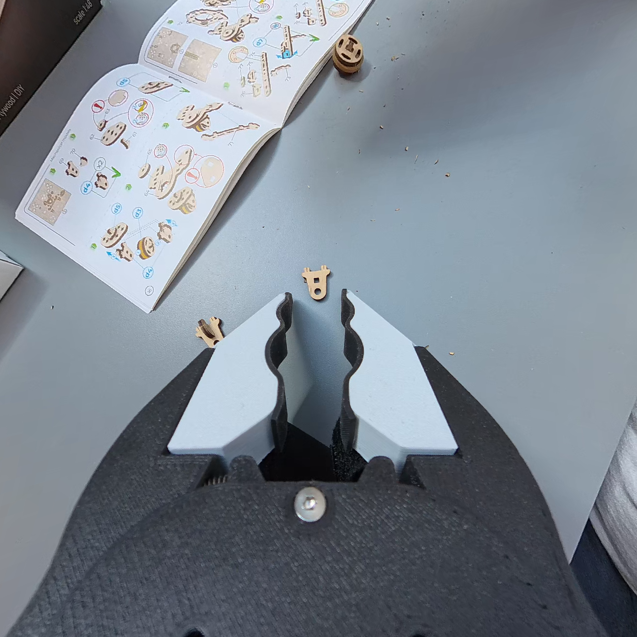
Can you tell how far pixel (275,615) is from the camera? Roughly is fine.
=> 0.04 m.
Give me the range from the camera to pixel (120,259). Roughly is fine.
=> Pixel (120,259) sits about 0.18 m away.
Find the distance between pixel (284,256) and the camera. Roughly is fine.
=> That's 0.17 m.
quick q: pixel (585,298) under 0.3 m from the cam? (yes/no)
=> Yes.
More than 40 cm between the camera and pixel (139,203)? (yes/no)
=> No.
